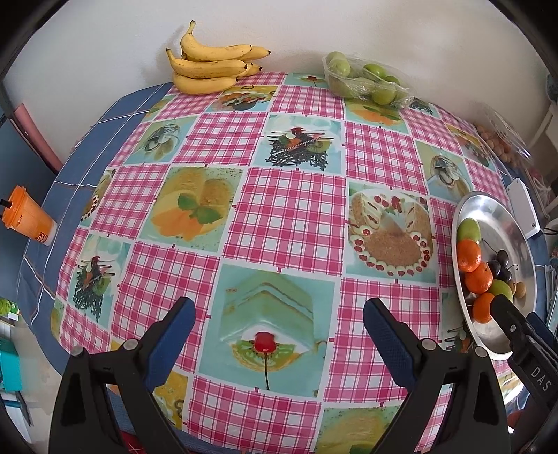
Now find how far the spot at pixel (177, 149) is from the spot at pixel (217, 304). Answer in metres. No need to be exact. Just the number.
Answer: 0.25
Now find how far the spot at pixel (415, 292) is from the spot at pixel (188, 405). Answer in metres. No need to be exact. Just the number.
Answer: 0.27
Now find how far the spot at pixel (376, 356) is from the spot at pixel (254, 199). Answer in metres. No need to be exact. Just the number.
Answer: 0.22
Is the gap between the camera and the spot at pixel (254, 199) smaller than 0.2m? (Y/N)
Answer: N
